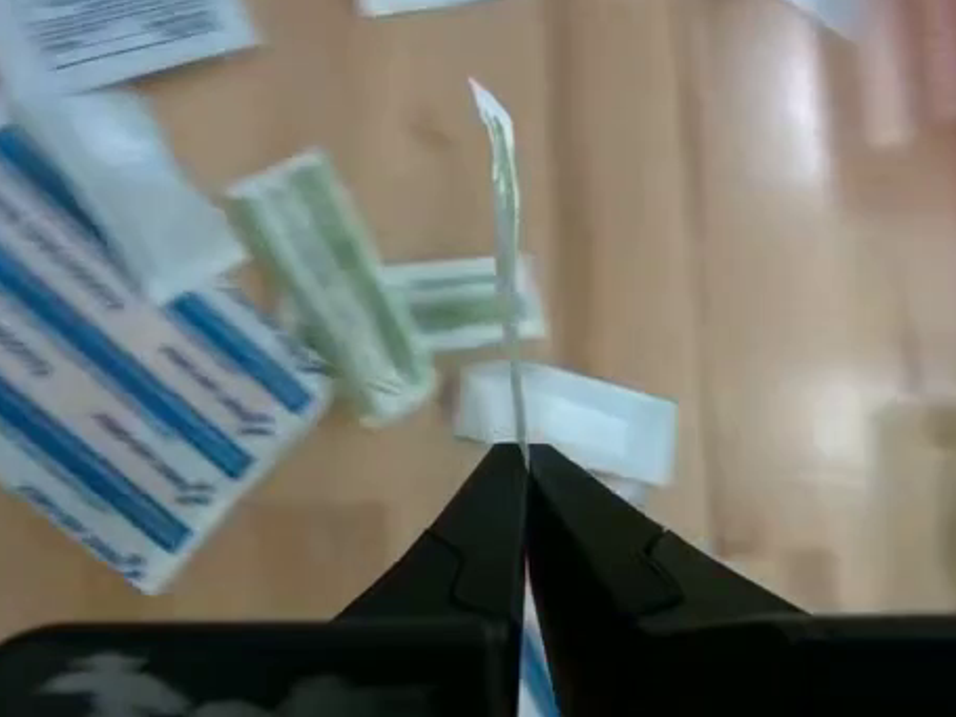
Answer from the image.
Is the pale green oblong packet at (x=330, y=284) or the blue-striped packet at (x=78, y=390) the nearer one?
Answer:
The blue-striped packet.
How wide is the pale green oblong packet at (x=330, y=284), so I know how far to open the claw?
Answer:
About 22 millimeters.
Okay, and how long is the pale green oblong packet at (x=330, y=284)?
Answer:
About 61 millimeters.
